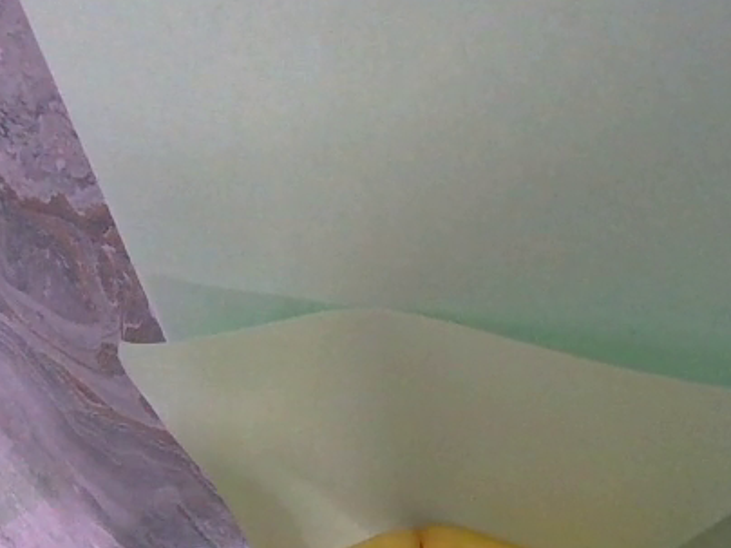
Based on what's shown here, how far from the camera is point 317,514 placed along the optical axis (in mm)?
106

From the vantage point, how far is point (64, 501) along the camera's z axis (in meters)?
0.180

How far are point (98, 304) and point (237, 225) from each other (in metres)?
0.046

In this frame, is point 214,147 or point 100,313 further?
point 100,313

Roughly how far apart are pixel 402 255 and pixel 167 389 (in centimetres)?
6.1

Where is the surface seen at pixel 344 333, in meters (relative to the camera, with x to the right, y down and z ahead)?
(-0.002, 0.007, 0.086)

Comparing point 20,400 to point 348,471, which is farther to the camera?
point 20,400

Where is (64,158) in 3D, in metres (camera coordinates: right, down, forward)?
(-0.046, -0.018, 0.113)

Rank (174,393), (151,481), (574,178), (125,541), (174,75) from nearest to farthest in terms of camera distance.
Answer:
(574,178) < (174,75) < (174,393) < (151,481) < (125,541)

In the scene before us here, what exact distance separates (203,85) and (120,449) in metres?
0.087

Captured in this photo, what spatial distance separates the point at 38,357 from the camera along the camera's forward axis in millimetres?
152

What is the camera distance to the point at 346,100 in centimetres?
7.3

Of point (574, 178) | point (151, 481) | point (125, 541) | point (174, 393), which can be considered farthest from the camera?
point (125, 541)

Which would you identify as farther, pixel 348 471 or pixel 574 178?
pixel 348 471

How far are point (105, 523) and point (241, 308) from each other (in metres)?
0.097

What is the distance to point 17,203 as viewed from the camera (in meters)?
0.129

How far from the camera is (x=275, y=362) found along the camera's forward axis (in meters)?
0.098

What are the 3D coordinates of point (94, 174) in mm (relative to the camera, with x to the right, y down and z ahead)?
(-40, -15, 109)

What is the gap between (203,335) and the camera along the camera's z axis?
10.7 centimetres

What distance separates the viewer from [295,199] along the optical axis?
8.3cm

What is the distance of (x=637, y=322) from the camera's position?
0.200 ft

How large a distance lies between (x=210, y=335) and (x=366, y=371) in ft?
0.099

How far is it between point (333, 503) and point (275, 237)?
0.134 feet
